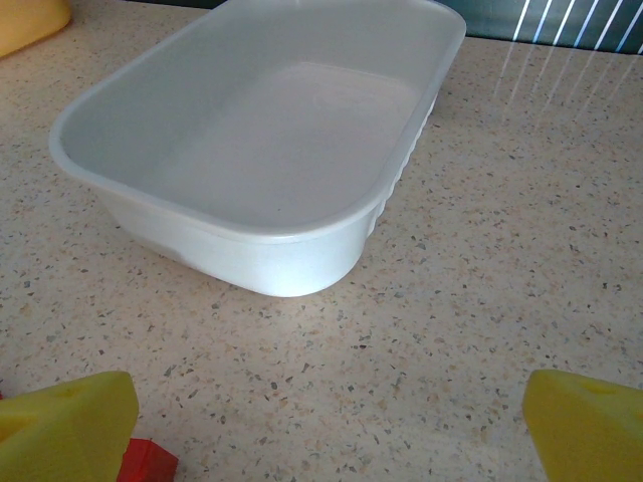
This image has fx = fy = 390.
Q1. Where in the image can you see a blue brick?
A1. Blue brick not found.

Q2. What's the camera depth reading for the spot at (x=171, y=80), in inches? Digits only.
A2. 9.6

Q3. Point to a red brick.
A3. (x=146, y=465)

